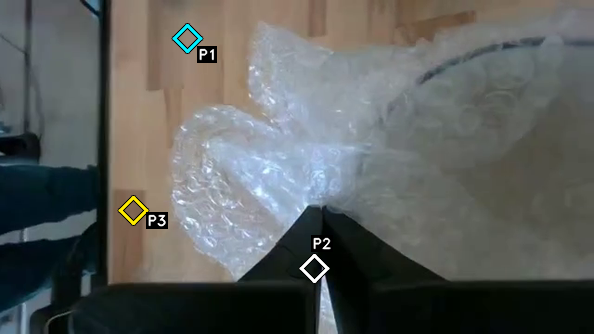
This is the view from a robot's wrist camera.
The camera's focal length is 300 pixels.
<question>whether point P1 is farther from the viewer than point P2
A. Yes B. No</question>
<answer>A</answer>
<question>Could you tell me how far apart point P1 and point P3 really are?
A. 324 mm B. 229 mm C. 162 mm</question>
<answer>C</answer>
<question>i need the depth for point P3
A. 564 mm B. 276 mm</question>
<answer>B</answer>
